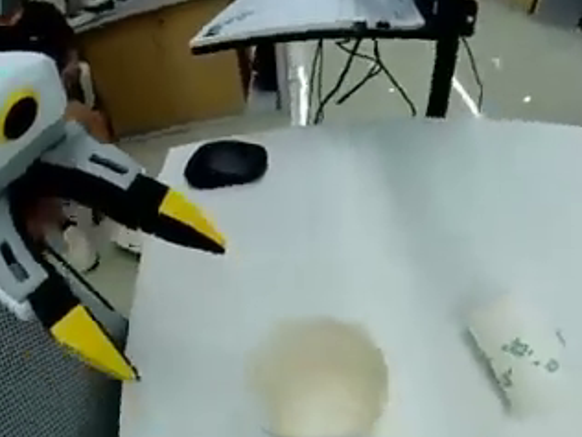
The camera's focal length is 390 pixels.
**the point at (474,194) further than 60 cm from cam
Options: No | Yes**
No

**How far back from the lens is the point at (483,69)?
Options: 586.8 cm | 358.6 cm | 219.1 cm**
219.1 cm

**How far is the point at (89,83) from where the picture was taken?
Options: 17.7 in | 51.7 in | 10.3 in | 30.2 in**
51.7 in

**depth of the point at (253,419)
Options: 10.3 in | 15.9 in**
10.3 in

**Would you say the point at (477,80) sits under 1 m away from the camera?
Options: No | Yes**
No

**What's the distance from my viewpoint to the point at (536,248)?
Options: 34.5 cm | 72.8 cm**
34.5 cm

